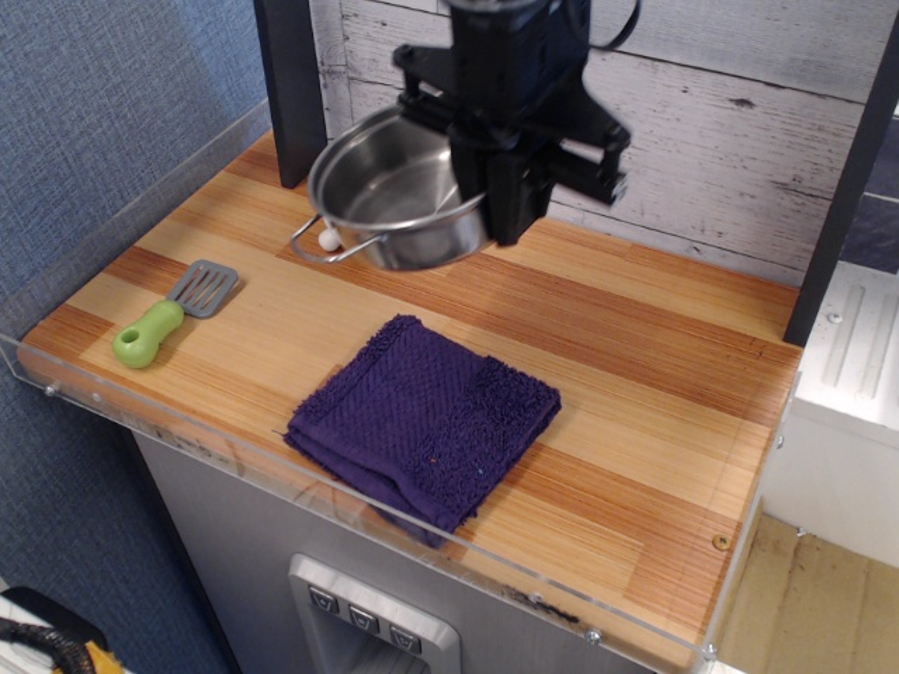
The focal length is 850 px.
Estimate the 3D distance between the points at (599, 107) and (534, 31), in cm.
3.6
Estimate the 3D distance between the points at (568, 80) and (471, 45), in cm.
4.2
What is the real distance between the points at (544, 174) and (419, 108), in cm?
6.2
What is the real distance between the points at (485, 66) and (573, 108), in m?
0.035
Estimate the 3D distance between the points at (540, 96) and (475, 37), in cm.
3.3
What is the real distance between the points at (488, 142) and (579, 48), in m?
0.048
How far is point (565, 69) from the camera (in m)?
0.310
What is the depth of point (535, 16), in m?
0.280
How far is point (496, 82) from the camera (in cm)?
29.4
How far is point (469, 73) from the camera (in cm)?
30.0
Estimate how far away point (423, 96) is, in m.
0.345
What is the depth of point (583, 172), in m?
0.307
